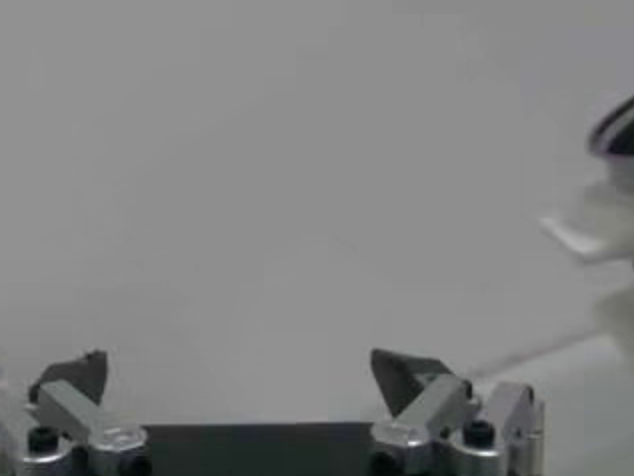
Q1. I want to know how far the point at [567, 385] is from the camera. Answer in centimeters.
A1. It's about 59.9 centimeters away.

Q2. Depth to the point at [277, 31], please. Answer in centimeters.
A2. 61.1 centimeters or so.

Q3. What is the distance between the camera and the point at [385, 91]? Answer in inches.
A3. The depth is 24.5 inches.

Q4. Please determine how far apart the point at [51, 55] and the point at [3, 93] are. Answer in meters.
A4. Close to 0.066 meters.

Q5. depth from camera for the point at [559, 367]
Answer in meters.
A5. Depth: 0.634 meters.

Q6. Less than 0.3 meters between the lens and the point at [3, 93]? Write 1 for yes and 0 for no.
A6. 0

